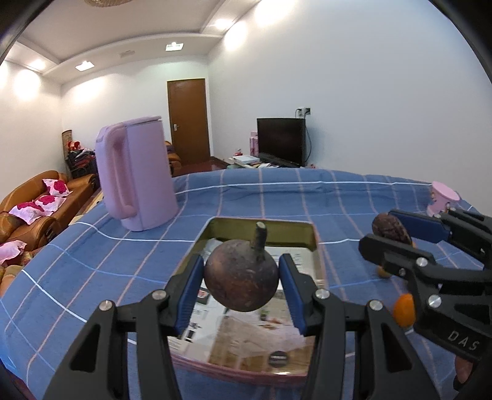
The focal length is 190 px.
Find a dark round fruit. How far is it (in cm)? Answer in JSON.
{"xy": [241, 275], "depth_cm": 10.0}
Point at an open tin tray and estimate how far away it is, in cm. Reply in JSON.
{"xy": [292, 234], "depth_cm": 26.1}
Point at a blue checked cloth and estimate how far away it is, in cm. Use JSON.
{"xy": [92, 246], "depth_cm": 26.9}
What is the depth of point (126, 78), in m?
2.735
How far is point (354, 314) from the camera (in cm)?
6.4
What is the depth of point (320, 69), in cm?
116.8
